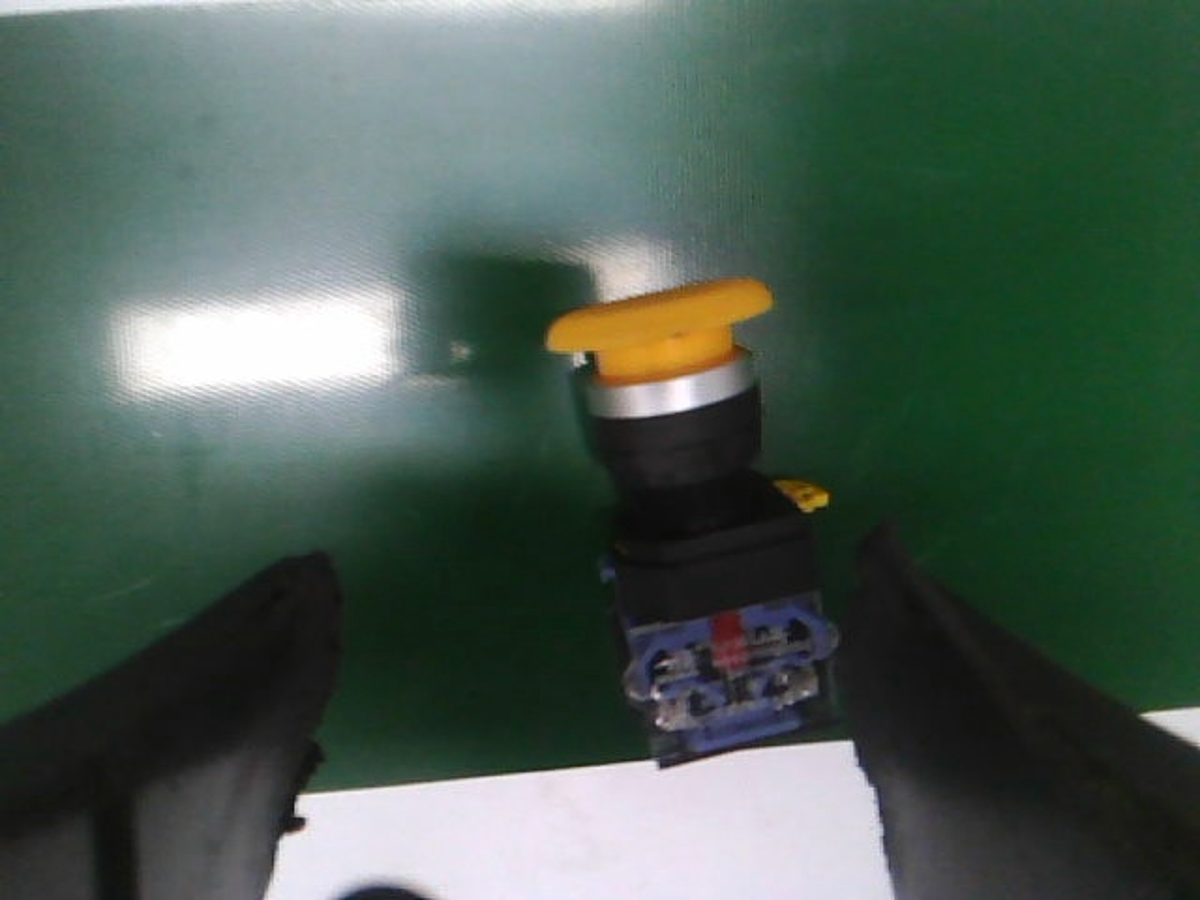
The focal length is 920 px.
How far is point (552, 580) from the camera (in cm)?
17.9
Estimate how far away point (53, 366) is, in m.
0.17
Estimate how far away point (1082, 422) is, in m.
0.18
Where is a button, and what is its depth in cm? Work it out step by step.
Location: (704, 527)
Endpoints: (658, 292), (760, 745)
Apparent size = sqrt((760 - 658)^2 + (745 - 292)^2) = 464 px
Physical size: about 7.8 cm
Distance = focal length * physical size / apparent size = 920 * 7.8 / 464 = 15.5 cm
